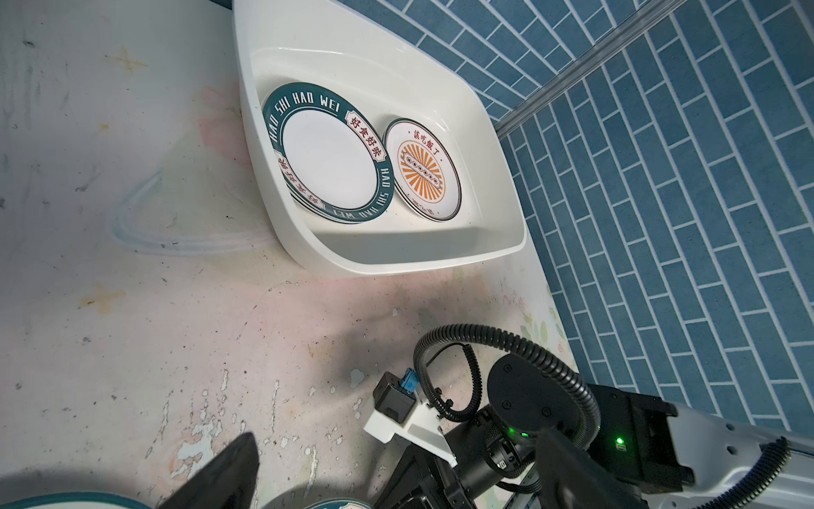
Operator question: how far should I jog the arm left/right and up/down to center on the plate at <329, 147> (millimetres)? Use a full sentence.
Answer: The gripper is lined up with the plate at <329, 147> once it moves 90 millimeters left and 56 millimeters up.
Where along the depth axis is the plate at <329, 147>, counting from the camera (millimetres)? Use a full sentence.
Answer: The camera is separated from the plate at <329, 147> by 370 millimeters.
